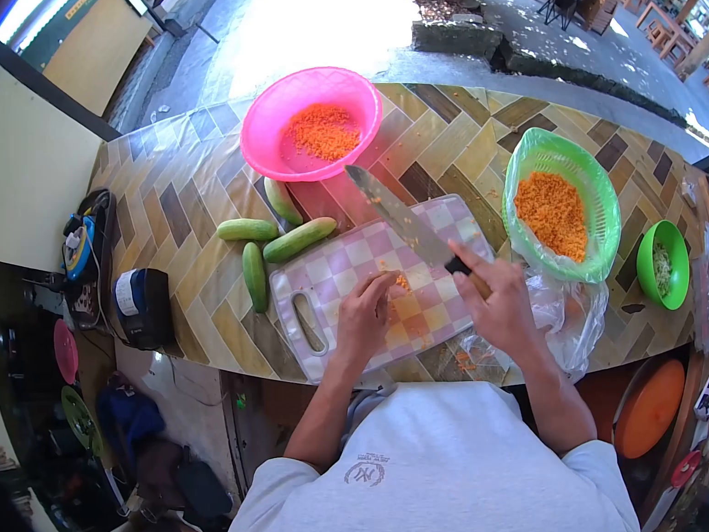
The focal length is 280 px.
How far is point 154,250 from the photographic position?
0.53 metres

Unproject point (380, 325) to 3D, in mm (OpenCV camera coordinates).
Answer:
(35, 81, 374)

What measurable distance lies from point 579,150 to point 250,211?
0.60m

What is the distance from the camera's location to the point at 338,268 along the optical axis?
457 mm

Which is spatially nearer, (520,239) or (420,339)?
(520,239)

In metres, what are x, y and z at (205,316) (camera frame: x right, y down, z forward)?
(-0.289, 0.099, 0.488)

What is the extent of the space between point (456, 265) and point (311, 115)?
16.53 inches

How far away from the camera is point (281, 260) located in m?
0.47

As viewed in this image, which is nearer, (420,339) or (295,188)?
(420,339)

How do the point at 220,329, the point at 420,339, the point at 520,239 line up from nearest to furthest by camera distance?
the point at 520,239, the point at 420,339, the point at 220,329

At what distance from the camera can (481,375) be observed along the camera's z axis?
0.42 metres

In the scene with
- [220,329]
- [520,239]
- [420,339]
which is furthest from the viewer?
[220,329]

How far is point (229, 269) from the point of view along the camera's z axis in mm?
497

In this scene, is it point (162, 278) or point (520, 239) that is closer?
point (520, 239)

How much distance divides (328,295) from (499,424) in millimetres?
318

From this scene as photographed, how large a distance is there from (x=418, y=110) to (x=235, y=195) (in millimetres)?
405

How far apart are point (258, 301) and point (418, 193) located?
33.0 centimetres

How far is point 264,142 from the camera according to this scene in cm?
49.4

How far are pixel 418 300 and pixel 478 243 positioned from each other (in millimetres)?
136

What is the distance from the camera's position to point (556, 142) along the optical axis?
334 mm

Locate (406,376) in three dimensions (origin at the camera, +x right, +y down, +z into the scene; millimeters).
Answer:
(83, 182, 435)

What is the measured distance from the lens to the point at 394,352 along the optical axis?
429mm

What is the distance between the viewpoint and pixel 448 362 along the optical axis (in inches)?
16.69
